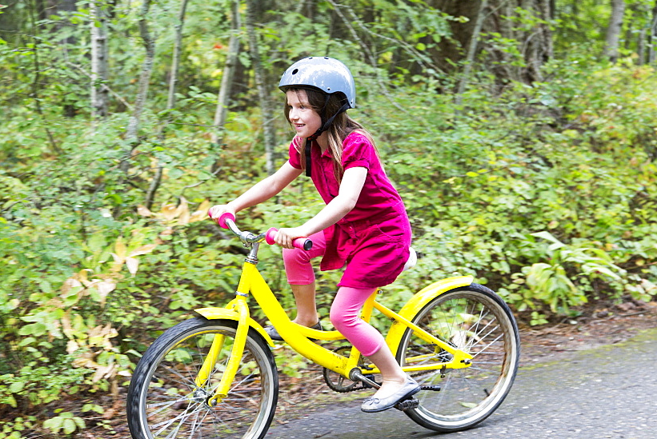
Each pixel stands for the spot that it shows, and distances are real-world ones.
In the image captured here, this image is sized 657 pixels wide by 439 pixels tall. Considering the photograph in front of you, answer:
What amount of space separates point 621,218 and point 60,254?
5.14m

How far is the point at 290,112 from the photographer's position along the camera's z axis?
134 inches

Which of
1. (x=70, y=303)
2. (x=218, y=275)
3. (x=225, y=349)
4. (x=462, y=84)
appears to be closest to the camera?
(x=225, y=349)

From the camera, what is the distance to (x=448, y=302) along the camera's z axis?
13.1ft

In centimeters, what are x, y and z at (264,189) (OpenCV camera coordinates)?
(-35, -16, 375)

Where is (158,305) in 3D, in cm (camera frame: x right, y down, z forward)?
(-125, 63, 507)

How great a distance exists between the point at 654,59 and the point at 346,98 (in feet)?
42.6

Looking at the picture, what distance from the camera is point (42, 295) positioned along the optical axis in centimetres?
436

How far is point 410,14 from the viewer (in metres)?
7.14

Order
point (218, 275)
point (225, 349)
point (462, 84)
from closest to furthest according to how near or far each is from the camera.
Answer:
point (225, 349)
point (218, 275)
point (462, 84)

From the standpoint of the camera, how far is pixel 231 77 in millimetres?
7264

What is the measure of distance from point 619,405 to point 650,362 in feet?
2.86

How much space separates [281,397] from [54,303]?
1543 millimetres

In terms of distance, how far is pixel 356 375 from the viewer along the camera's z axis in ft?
12.2

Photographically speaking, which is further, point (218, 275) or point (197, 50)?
point (197, 50)

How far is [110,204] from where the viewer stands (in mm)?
5127

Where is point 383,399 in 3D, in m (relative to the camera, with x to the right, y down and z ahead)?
(0.28, 0.93, 3.59)

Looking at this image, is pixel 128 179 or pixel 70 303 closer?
pixel 70 303

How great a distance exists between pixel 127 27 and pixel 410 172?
312 centimetres

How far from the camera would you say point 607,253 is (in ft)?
20.5

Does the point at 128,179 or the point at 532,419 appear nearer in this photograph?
the point at 532,419

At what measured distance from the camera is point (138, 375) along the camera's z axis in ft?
10.3

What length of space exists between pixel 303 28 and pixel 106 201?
2921 mm
